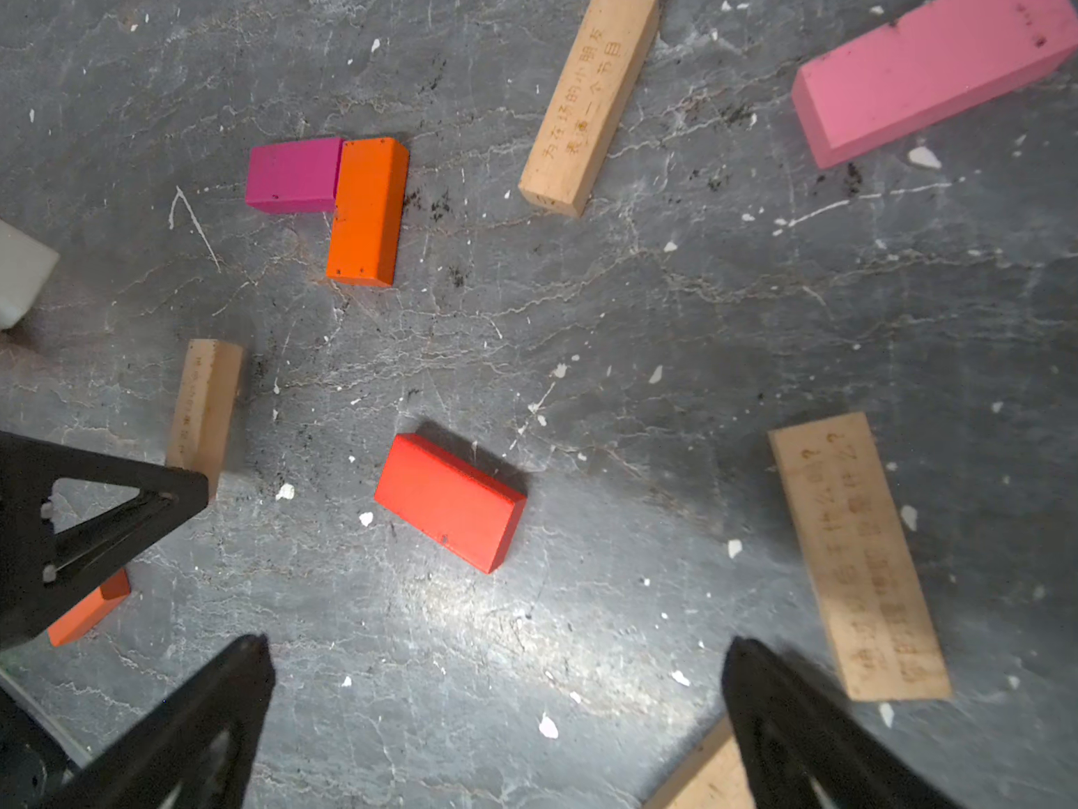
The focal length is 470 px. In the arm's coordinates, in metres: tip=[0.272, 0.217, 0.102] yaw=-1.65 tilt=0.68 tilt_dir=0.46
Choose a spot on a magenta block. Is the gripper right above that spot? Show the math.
Magenta block: at (295, 174)
Spot straight below the gripper: (600, 558)
Gap right in the picture ≈ -0.142 m
Gap up in the picture ≈ 0.162 m
Picture right, in the arm's axes = (cos(yaw), sin(yaw)) = (cos(-1.65), sin(-1.65)) = (-0.079, -0.997)
Picture up, in the arm's axes = (-sin(yaw), cos(yaw)) = (0.997, -0.079)
Move = gap right * picture right + gap up * picture up = -0.142 * (-0.079, -0.997) + 0.162 * (0.997, -0.079) = (0.173, 0.129) m
New position = tip + move = (0.272, 0.217) + (0.173, 0.129) = (0.445, 0.346) m
Length of the move = sqrt(0.173^2 + 0.129^2) = 0.216 m
Lined up (within 0.02 m)? 0.216 >= 0.02, so no
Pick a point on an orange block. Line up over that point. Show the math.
Orange block: at (368, 210)
Spot straight below the gripper: (600, 558)
Gap right in the picture ≈ -0.098 m
Gap up in the picture ≈ 0.138 m
Picture right, in the arm's axes = (cos(yaw), sin(yaw)) = (cos(-1.65), sin(-1.65)) = (-0.079, -0.997)
Picture up, in the arm's axes = (-sin(yaw), cos(yaw)) = (0.997, -0.079)
Move = gap right * picture right + gap up * picture up = -0.098 * (-0.079, -0.997) + 0.138 * (0.997, -0.079) = (0.145, 0.087) m
New position = tip + move = (0.272, 0.217) + (0.145, 0.087) = (0.417, 0.304) m
Length of the move = sqrt(0.145^2 + 0.087^2) = 0.169 m
Lined up before the move (within 0.02 m)? 0.169 >= 0.02, so no
